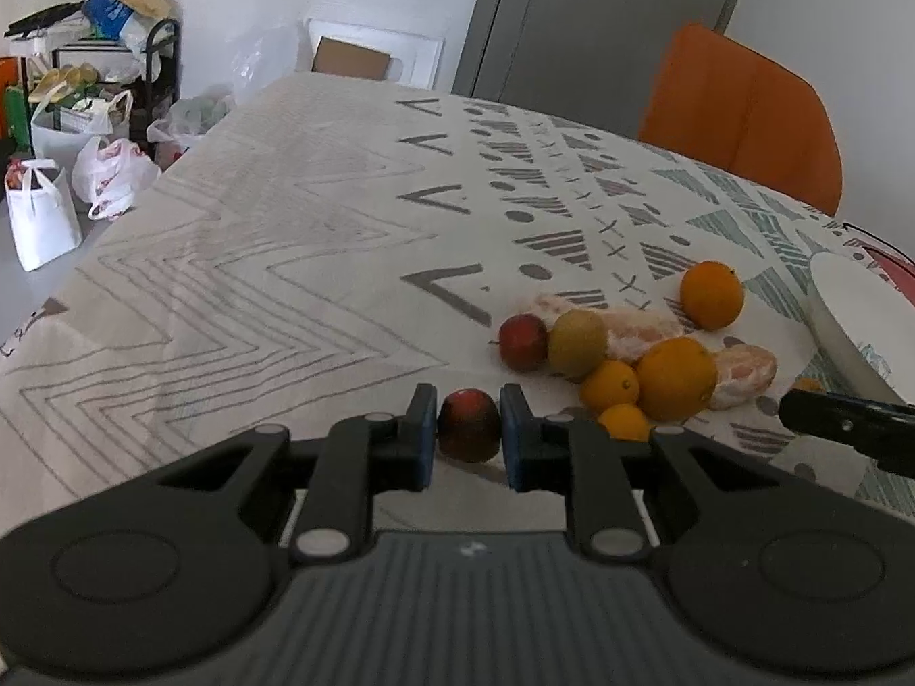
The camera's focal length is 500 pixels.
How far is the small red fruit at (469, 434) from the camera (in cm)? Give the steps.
Physical size ≈ 2.1 cm
Edge pixels: (469, 388), (469, 463)
Size in the image = 463 - 388 = 75 px
Distance from the camera = focal length · physical size / size in the image = 500 · 2.1 / 75 = 14.0 cm
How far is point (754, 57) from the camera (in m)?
0.766
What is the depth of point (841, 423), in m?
0.167
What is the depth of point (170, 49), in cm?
139.1
